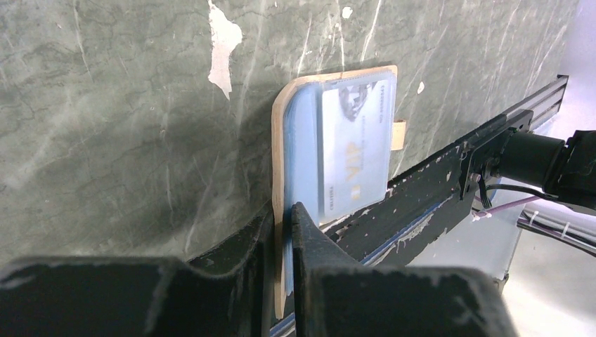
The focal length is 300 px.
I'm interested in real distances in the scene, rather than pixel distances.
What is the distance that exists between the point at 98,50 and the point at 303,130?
10.4 cm

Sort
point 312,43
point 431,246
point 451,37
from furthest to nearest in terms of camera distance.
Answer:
point 431,246 > point 451,37 > point 312,43

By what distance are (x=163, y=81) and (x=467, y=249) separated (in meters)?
0.498

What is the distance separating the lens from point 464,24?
0.867ft

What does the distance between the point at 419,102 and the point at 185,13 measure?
20.1 centimetres

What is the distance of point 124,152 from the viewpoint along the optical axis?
0.125 meters

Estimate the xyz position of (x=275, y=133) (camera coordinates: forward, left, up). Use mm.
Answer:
(165, 12, 20)

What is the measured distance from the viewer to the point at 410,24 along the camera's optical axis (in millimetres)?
216

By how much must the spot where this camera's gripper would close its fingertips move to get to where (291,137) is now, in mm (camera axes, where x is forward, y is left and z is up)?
(20, -3, 36)

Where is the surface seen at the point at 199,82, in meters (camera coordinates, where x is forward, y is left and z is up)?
(0.135, 0.044, 0.039)

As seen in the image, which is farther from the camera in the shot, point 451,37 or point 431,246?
point 431,246

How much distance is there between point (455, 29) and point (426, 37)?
44mm

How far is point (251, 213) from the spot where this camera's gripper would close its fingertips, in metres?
0.036

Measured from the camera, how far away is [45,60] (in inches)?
3.97

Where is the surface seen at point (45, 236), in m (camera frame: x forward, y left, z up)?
(0.116, 0.098, -0.026)

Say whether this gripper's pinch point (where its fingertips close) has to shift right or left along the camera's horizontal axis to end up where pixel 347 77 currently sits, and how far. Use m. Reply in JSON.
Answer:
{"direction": "right", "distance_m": 0.037}

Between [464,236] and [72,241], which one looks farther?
[464,236]

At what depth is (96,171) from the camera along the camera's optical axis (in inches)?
4.75

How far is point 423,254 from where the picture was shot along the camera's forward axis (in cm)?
35.5

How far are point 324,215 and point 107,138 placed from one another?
13.8 centimetres

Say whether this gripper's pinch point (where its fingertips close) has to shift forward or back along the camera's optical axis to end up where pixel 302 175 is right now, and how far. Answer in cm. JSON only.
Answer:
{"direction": "forward", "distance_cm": 3.6}

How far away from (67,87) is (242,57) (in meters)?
0.072

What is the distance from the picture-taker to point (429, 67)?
249 millimetres

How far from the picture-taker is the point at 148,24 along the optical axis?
116 millimetres

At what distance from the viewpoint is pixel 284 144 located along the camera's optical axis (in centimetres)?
16.6

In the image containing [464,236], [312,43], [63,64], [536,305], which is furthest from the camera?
[536,305]

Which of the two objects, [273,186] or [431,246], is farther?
[431,246]
